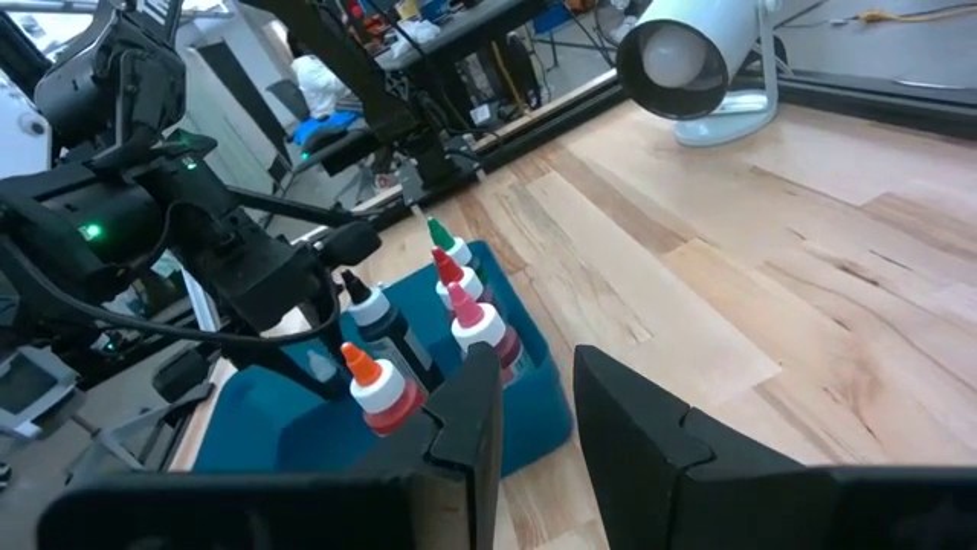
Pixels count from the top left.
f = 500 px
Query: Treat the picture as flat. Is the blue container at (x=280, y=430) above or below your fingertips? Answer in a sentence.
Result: The blue container at (x=280, y=430) appears below the fingertips in the picture.
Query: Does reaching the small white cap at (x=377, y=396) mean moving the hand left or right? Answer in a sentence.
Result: From the hand's current position, the small white cap at (x=377, y=396) is to the left.
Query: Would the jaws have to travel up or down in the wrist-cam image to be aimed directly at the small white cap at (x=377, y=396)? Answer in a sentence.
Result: In this camera frame, the fingers aim at the small white cap at (x=377, y=396) once they move down.
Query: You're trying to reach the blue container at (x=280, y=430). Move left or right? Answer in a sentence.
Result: Measured against the claw, the blue container at (x=280, y=430) lies left.
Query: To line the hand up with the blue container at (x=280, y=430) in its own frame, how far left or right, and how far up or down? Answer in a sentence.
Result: In the end effector's frame, pointing the fingers straight at the blue container at (x=280, y=430) calls for a shift of 193 mm to the left and 217 mm down.
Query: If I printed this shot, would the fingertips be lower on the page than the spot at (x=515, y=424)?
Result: No.
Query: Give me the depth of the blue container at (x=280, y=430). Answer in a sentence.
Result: The estimated depth of the blue container at (x=280, y=430) from the camera is 428 mm.
